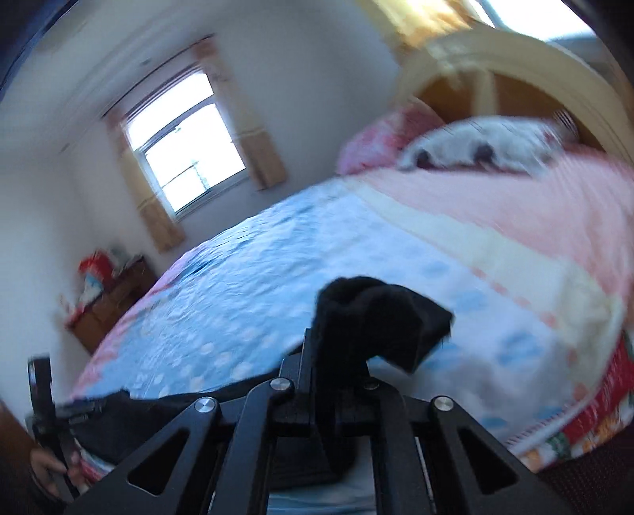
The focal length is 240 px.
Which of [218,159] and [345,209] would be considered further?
[218,159]

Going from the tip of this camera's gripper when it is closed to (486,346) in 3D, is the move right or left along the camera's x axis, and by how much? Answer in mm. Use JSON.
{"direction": "right", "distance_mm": 110}

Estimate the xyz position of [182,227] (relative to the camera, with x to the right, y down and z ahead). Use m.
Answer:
(-1.476, -0.486, 2.335)

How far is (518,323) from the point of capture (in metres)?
0.121

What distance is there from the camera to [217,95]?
1743 mm

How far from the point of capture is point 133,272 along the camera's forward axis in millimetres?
2078

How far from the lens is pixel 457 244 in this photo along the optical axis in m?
0.263

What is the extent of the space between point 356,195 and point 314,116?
70.52 inches

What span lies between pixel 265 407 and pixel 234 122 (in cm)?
243.0

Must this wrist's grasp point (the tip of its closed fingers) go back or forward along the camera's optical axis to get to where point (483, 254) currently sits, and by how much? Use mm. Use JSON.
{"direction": "forward", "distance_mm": 84}

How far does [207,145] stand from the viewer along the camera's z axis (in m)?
2.118

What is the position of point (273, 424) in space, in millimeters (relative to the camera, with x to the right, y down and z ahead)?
(-13, 46, 63)

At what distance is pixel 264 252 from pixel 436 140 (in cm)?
64.9

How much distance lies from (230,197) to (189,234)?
622 millimetres

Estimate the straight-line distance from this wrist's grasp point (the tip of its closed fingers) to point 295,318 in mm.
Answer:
212

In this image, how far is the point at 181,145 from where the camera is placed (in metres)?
2.071

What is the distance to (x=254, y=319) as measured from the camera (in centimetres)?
39.4

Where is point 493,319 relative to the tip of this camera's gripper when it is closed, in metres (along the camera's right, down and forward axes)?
(0.126, -0.003, 0.012)

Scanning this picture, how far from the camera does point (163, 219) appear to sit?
7.133ft

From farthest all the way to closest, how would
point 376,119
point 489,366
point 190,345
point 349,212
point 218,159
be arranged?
1. point 218,159
2. point 376,119
3. point 349,212
4. point 190,345
5. point 489,366

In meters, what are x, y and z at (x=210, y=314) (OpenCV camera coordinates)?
(-0.237, 0.093, 0.499)

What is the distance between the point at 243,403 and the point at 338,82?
269.0 cm

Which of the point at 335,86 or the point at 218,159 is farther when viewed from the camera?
the point at 218,159

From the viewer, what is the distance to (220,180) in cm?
228.6

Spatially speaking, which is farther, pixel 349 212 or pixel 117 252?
pixel 117 252

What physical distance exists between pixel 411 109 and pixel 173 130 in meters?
2.386

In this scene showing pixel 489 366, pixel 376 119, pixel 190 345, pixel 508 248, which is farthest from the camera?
pixel 376 119
